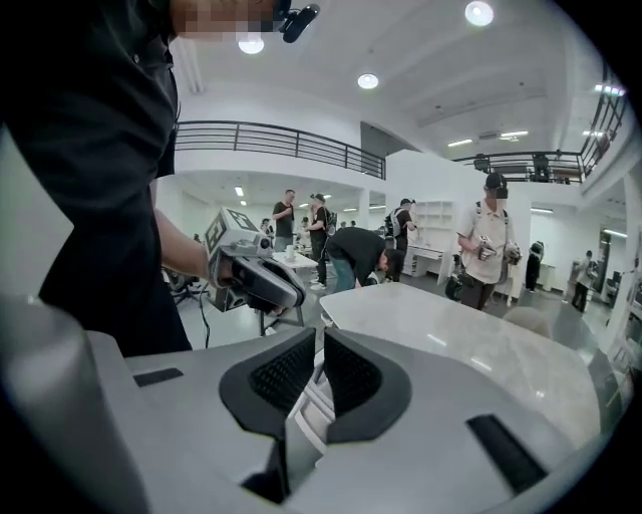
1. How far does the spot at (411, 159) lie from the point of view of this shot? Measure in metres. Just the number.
3.565
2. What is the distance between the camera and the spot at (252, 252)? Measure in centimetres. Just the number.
24.1
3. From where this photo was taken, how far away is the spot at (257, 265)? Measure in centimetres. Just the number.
21.0
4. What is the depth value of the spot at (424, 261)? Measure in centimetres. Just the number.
351.5
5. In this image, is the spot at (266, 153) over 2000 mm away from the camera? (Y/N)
Y
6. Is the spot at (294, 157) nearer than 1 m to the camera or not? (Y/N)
N
